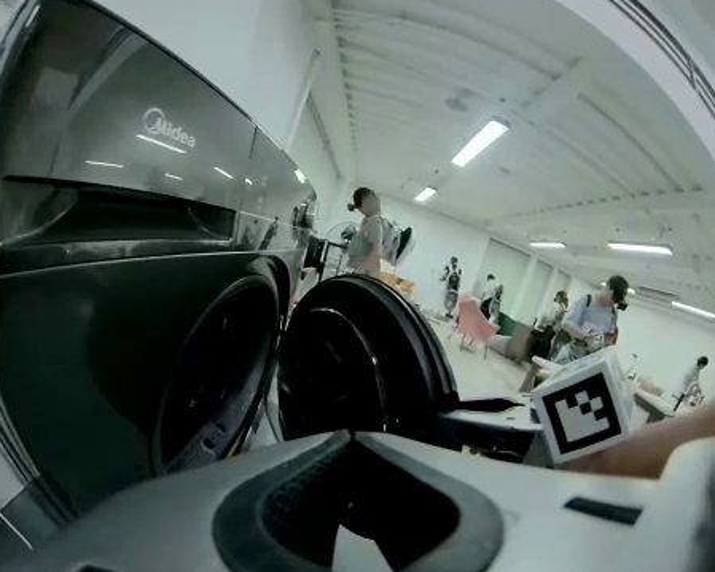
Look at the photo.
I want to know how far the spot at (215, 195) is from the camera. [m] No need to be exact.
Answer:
0.19 m or so.
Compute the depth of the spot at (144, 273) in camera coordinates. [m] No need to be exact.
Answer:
About 0.13 m from the camera.
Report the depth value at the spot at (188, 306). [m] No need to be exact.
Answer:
Around 0.19 m.
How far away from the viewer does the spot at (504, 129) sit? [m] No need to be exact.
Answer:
Close to 1.94 m.
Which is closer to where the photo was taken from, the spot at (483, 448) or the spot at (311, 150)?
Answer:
Closer: the spot at (483, 448)
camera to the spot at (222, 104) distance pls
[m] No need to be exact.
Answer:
Maybe 0.16 m.
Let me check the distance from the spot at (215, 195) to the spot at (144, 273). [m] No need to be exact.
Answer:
Straight line: 0.09 m.
